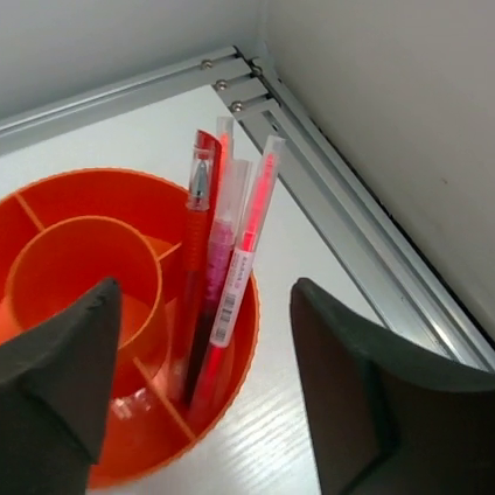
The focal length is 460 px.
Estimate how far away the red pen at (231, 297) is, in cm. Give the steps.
True span ≈ 13.1 cm
Opposite edges: (196, 427), (276, 137)
Span in pixels = sqrt((276 - 196)^2 + (427 - 137)^2) = 301 px
Distance from the camera = focal length * true span / span in pixels = 460 * 13.1 / 301 = 20.0 cm
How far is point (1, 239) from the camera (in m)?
0.23
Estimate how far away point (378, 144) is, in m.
0.39
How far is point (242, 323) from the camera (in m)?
0.22
